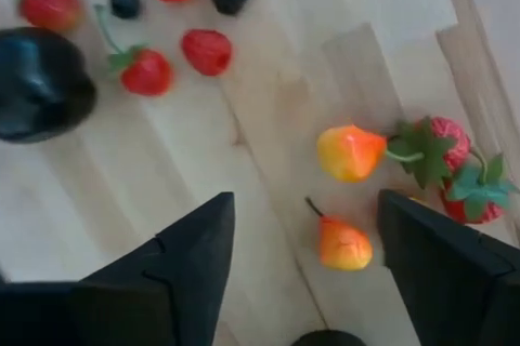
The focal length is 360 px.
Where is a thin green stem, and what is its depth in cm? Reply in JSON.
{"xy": [101, 13], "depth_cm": 18.9}
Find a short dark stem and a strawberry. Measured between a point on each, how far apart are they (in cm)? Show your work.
Short dark stem: pixel (308, 199), depth ≈ 21.4 cm
Strawberry: pixel (207, 45), depth ≈ 17.7 cm
Offset in the image plane ≈ 9.7 cm
Depth offset = 21.4 - 17.7 = 3.7 cm
Total distance = √(offset in the image plane² + depth offset²) = √(9.7² + 3.7²) = 10.4 cm
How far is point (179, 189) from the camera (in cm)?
21.3
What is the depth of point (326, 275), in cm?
22.7
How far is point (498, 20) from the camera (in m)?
0.19
